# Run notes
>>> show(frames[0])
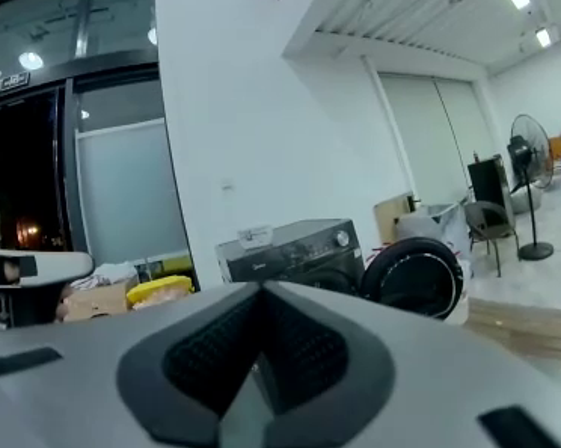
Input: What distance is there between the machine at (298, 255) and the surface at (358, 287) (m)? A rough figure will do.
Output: 0.4 m
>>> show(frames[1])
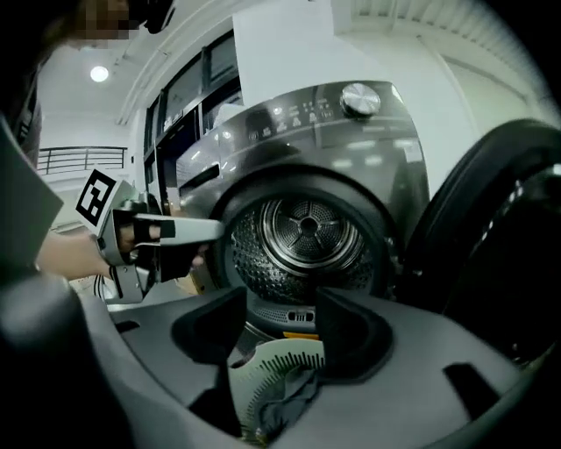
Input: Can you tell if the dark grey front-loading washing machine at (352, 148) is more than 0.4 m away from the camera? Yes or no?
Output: no
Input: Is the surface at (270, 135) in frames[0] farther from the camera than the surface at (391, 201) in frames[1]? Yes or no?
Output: yes
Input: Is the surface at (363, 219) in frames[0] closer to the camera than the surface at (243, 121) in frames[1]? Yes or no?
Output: no
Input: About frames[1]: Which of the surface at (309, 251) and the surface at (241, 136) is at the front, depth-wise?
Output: the surface at (241, 136)
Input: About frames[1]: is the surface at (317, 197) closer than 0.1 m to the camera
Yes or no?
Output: no
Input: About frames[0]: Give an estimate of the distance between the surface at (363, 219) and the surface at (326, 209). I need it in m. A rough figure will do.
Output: 0.4 m
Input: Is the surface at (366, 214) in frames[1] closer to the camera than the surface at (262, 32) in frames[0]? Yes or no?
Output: yes
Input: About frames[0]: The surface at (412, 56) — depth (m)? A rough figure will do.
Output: 2.5 m
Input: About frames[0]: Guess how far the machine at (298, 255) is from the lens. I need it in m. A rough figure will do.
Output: 0.9 m
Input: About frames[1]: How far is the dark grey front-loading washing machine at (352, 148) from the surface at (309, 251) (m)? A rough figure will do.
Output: 0.6 m
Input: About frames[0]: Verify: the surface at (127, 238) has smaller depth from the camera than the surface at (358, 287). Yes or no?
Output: no
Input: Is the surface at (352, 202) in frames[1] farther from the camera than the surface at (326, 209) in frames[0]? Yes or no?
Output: no
